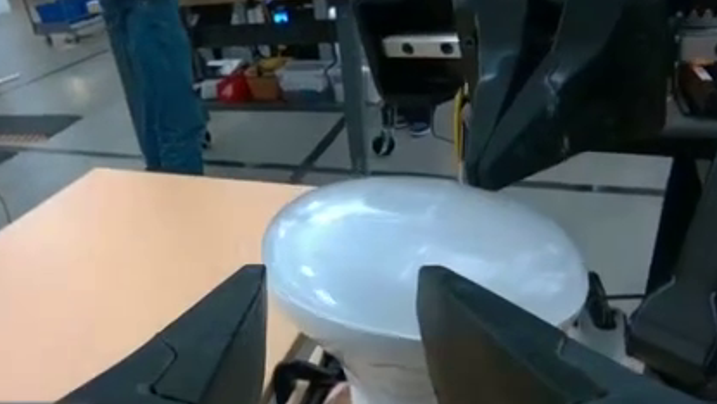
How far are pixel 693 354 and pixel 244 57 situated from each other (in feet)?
8.248

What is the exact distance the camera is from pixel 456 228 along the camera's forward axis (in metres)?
0.168

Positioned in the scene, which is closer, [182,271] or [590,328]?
[590,328]

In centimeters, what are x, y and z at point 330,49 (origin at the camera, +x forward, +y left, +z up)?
(247.1, 12.7, 67.8)

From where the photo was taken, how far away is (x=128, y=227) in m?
0.978

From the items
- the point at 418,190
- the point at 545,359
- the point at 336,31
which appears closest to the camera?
the point at 545,359

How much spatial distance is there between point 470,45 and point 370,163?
2.355 meters

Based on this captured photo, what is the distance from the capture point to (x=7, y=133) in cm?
319.7

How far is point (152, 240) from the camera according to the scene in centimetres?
93.2

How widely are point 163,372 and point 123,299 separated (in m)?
0.817

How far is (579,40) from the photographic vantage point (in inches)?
7.82

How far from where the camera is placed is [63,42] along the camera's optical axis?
465.9 cm

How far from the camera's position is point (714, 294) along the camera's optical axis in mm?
514

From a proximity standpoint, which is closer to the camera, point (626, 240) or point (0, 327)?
point (0, 327)

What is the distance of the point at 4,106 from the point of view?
3.706m

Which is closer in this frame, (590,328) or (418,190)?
(418,190)

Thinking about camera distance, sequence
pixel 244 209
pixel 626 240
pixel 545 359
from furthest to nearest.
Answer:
1. pixel 626 240
2. pixel 244 209
3. pixel 545 359

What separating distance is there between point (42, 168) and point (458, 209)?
10.030 ft

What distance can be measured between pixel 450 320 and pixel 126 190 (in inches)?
44.24

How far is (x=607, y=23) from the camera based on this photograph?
7.72 inches

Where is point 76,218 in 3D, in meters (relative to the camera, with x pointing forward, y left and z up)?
(1.016, 0.539, -0.032)

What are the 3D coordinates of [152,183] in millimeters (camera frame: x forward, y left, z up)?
(1114, 425, 37)
